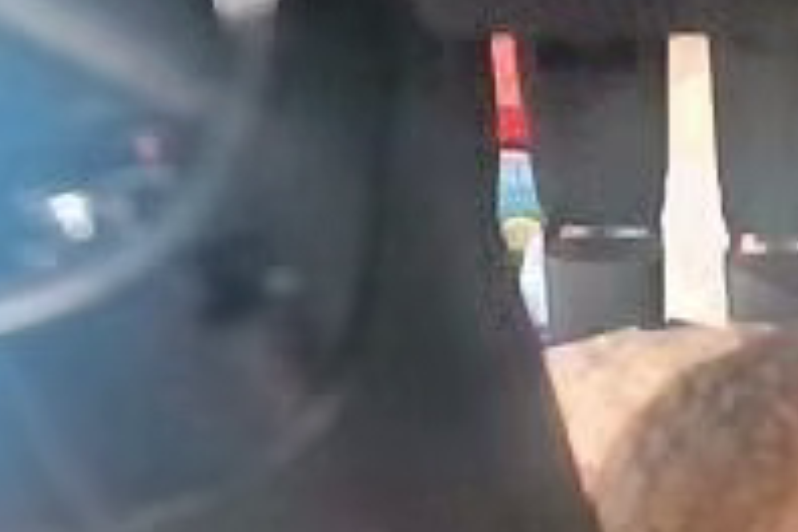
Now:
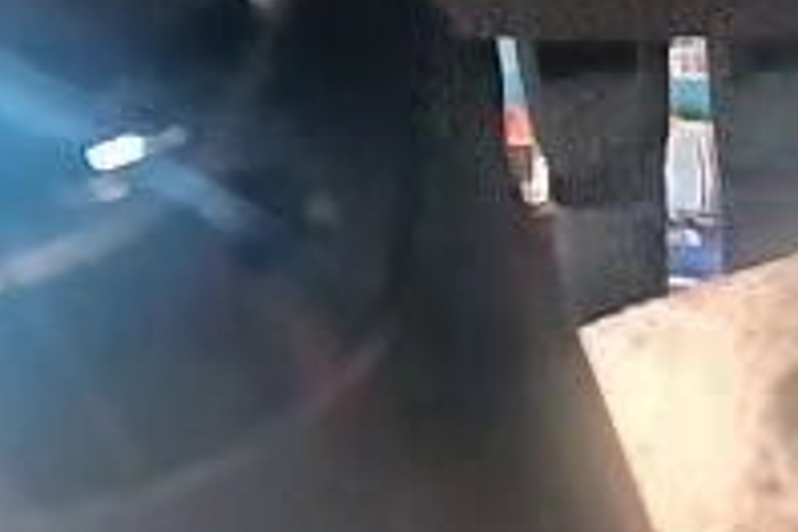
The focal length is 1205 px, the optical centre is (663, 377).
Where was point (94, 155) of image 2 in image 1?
moved
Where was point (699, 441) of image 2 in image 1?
out of view
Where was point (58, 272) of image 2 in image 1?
moved
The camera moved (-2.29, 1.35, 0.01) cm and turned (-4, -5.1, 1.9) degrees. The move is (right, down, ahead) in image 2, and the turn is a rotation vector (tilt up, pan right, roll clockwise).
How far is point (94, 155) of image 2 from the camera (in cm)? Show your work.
Match in image 1: it moved, so can't triangulate
Estimated depth ≈ 5.0 cm
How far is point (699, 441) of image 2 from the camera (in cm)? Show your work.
Match in image 1: out of view, so can't triangulate
Estimated depth ≈ 9.8 cm
